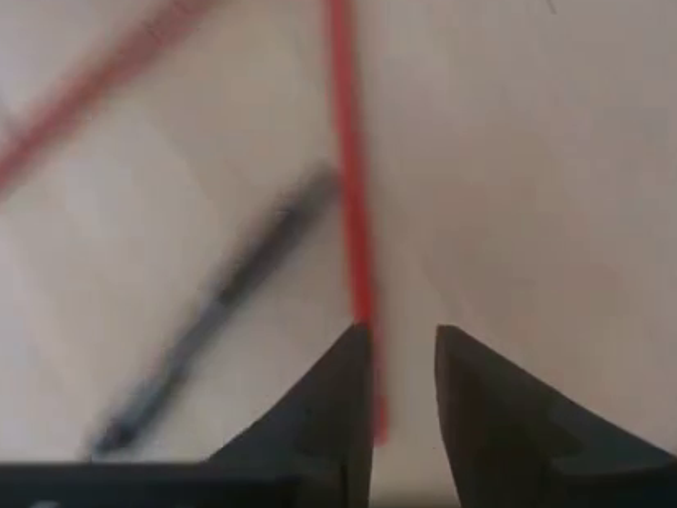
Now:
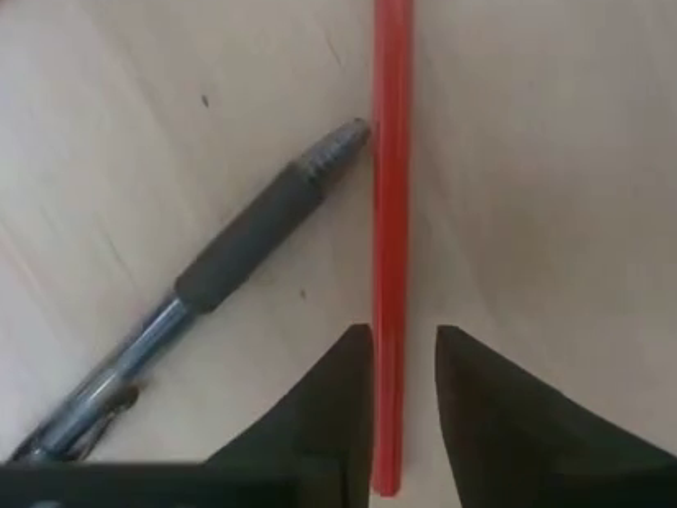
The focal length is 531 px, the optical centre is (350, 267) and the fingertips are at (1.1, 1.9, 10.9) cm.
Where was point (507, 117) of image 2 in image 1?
[432, 158]
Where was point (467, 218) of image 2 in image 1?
[415, 235]
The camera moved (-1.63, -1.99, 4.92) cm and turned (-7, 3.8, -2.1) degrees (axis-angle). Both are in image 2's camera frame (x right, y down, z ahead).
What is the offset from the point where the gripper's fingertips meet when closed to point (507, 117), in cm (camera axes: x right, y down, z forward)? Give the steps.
In image 1: (432, 158)
Lens distortion: small
Without the rotation = (432, 158) rotated by (7, -3.8, 2.1) degrees = (404, 92)
Shift in x = 404 - 507 = -103 px
Pixels from centre = 404 - 350 = 54 px
Depth = (focal length × move right - pixels from centre × move ahead) / shift = (531 × (-1.63) - 54 × 4.92) / (-103) = (-865.53 - 265.68) / (-103) = -1131.21 / (-103) = 11.0 cm
Right of the camera = (x - centre x) × depth / focal length = (507 - 350) × 11.0 / 531 = 3.3 cm
Down from the camera = (y - centre y) × depth / focal length = (117 - 267) × 11.0 / 531 = -3.1 cm
Offset = (right, down, depth) - fingertips = (3.3, -3.1, 11.0) - (1.1, 1.9, 10.9) = (2.2, -5.0, 0.1) cm
Is that point where the fingertips would close? no
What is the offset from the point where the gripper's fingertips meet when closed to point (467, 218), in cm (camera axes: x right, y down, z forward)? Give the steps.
In image 1: (415, 235)
Lens distortion: small
Without the rotation = (415, 235) rotated by (7, -3.8, 2.1) degrees = (382, 171)
Shift in x = 382 - 467 = -85 px
Pixels from centre = 382 - 350 = 32 px
Depth = (focal length × move right - pixels from centre × move ahead) / shift = (531 × (-1.63) - 32 × 4.92) / (-85) = (-865.53 - 157.44) / (-85) = -1022.97 / (-85) = 12.0 cm
Right of the camera = (x - centre x) × depth / focal length = (467 - 350) × 12.0 / 531 = 2.6 cm
Down from the camera = (y - centre y) × depth / focal length = (218 - 267) × 12.0 / 531 = -1.1 cm
Offset = (right, down, depth) - fingertips = (2.6, -1.1, 12.0) - (1.1, 1.9, 10.9) = (1.5, -3.0, 1.1) cm
Is that point where the fingertips would close? no
